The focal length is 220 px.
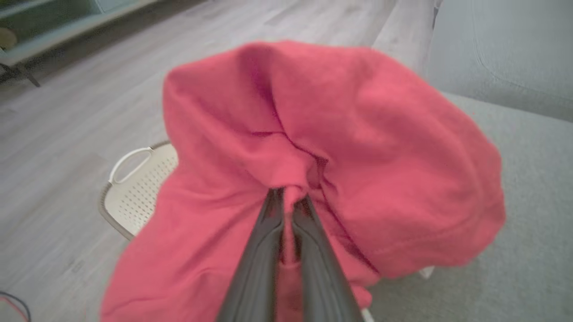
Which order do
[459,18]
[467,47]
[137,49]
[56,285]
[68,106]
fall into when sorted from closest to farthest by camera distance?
[467,47] < [56,285] < [459,18] < [68,106] < [137,49]

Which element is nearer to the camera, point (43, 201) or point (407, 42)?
point (43, 201)

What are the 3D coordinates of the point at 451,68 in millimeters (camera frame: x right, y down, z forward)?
(349, -216, 450)

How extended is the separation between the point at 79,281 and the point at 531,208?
32.10 inches

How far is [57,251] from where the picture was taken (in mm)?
555

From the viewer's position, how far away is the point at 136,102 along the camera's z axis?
37.69 inches

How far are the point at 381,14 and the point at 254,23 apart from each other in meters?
0.85

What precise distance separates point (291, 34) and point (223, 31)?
453 mm

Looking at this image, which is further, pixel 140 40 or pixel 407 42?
pixel 140 40

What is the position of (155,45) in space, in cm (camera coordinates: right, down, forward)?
(-81.8, -78.2, 133.1)

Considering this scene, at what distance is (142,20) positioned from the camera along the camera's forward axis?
1.67m

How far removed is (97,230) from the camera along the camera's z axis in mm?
587

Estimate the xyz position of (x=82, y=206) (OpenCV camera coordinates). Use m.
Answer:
(-0.617, 0.109, 0.637)

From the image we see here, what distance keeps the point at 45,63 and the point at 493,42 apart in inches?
87.31

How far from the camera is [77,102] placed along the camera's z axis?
39.22 inches

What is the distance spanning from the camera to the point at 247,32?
53.28 inches

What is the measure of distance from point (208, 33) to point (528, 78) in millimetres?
1577

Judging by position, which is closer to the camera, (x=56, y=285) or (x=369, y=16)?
(x=56, y=285)

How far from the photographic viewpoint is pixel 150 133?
2.709ft

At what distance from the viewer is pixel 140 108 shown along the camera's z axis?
930 millimetres

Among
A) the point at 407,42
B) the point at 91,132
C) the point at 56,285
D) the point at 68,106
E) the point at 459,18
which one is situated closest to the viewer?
the point at 56,285

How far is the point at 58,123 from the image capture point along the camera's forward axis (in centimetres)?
90.6

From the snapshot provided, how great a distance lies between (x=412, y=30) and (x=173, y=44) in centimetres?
143.8
